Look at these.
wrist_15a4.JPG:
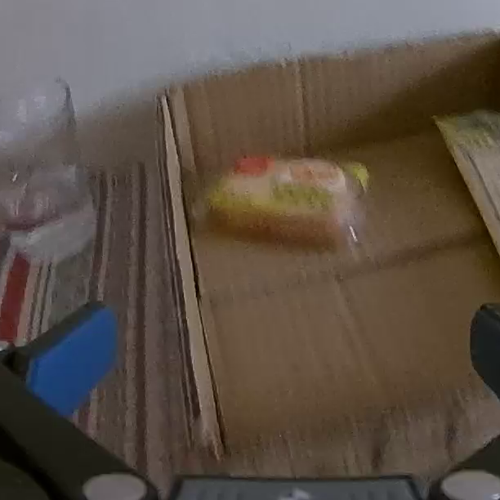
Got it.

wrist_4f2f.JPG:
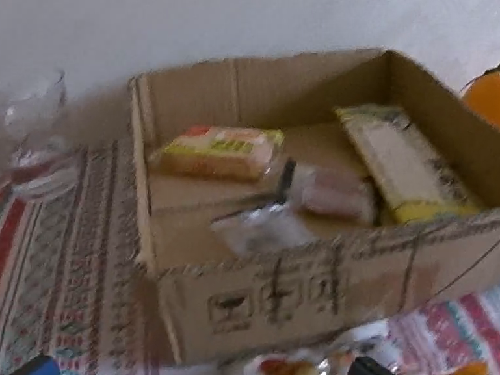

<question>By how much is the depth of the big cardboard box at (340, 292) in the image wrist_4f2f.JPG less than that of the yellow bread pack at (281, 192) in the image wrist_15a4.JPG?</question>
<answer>113mm</answer>
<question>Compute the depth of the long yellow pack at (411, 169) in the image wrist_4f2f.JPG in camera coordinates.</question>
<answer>approx. 329mm</answer>
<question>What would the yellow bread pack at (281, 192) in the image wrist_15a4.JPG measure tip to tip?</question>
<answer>approx. 90mm</answer>
